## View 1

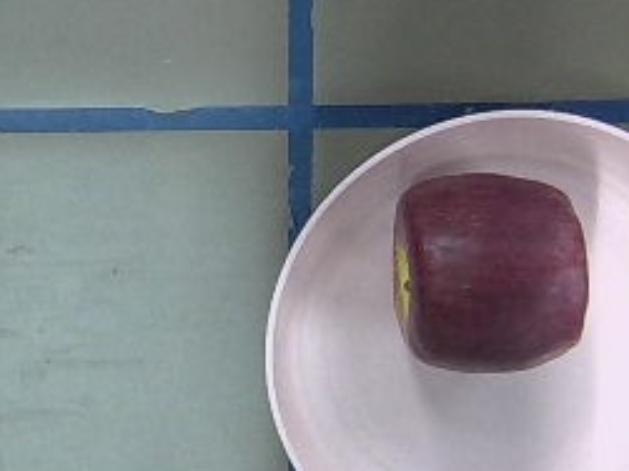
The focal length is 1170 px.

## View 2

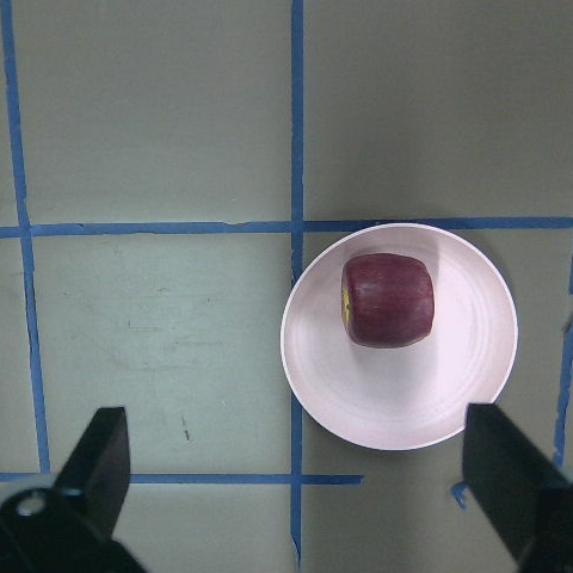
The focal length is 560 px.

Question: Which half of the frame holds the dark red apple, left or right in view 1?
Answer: right

